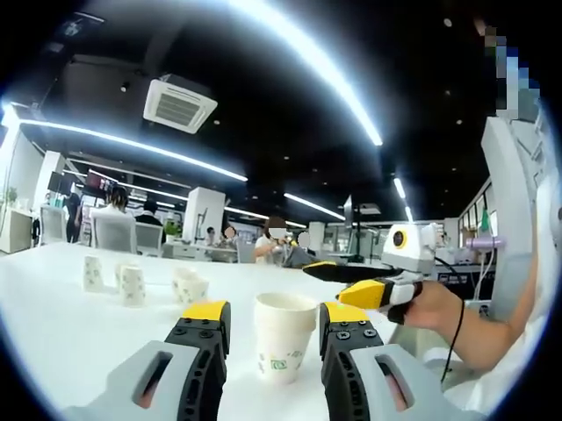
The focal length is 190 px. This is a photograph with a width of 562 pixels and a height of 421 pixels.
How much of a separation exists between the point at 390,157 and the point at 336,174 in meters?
1.248

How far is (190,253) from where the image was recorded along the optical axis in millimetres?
2506

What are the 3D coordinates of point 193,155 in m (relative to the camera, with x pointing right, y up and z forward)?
(-1.805, 1.351, 3.456)

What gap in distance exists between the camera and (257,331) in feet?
0.549

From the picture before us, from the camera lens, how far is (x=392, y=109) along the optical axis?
176.5 cm

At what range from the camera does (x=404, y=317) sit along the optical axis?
20.2cm

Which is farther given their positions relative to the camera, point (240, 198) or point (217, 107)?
point (240, 198)

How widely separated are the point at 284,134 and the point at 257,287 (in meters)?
2.608

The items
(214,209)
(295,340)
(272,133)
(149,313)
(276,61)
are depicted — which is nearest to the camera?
(295,340)

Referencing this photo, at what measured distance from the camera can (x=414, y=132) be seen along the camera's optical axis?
6.616ft

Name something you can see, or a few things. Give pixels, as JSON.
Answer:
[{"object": "white table", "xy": [70, 334]}]

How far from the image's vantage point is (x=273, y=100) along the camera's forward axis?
79.60 inches

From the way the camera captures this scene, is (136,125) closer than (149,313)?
No

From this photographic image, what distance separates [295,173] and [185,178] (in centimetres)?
305.6

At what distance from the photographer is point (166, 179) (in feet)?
15.353

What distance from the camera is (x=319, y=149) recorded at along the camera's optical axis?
3017 mm

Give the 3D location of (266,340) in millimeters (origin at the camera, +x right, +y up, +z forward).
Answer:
(-13, -121, 157)

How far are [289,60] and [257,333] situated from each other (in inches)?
85.22
